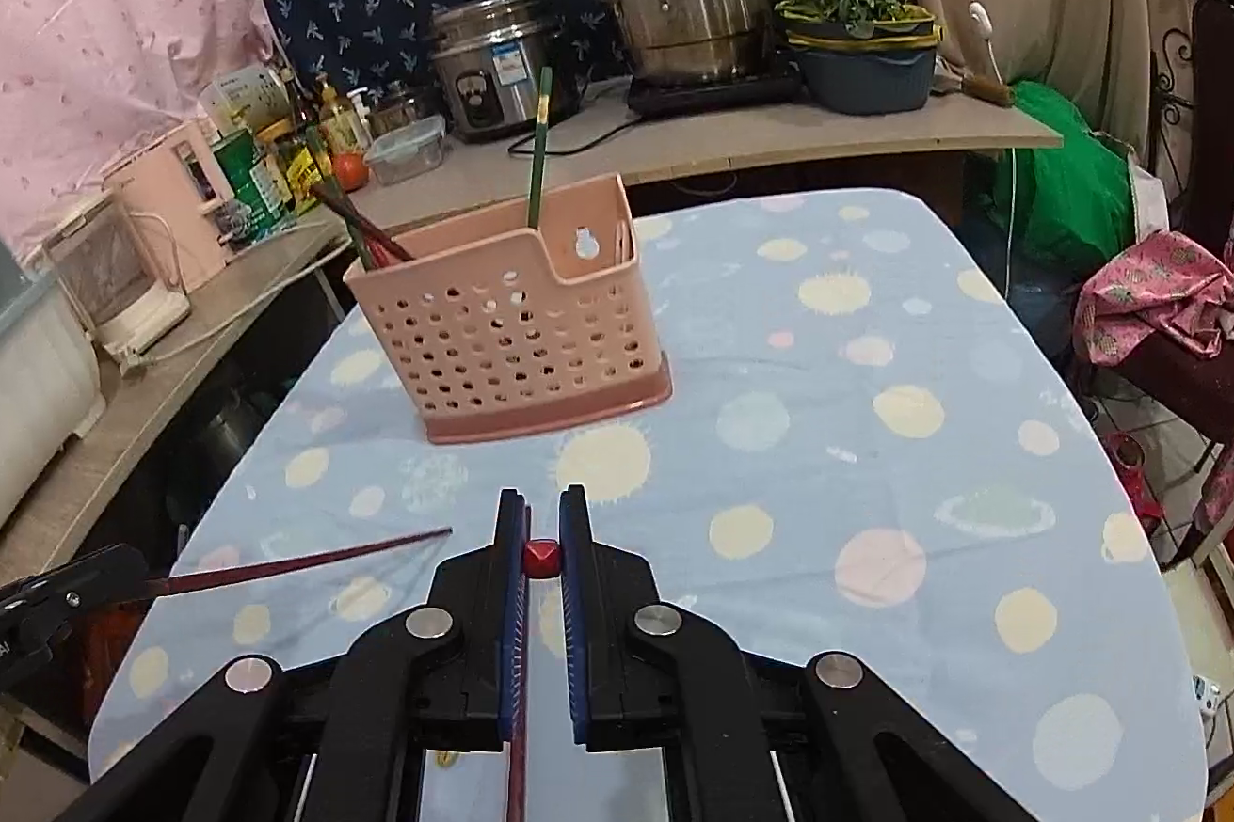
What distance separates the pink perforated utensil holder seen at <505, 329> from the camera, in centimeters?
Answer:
approximately 36.7 centimeters
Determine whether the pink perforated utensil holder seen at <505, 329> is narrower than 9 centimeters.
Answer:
no
